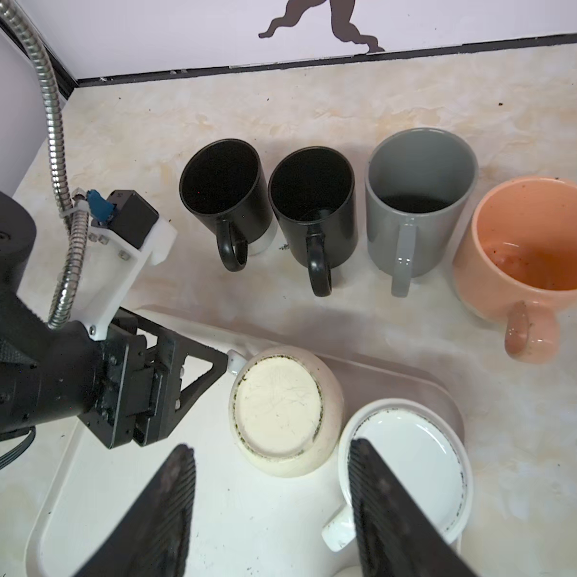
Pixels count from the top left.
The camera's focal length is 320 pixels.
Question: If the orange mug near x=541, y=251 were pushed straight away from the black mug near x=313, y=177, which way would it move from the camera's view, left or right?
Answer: right

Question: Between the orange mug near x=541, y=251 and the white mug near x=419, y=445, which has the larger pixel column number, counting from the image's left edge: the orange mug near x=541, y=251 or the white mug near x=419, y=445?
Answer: the orange mug

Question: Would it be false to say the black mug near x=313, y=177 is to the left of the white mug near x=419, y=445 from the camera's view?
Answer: no

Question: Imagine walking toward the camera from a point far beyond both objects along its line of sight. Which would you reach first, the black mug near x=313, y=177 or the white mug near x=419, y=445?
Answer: the black mug

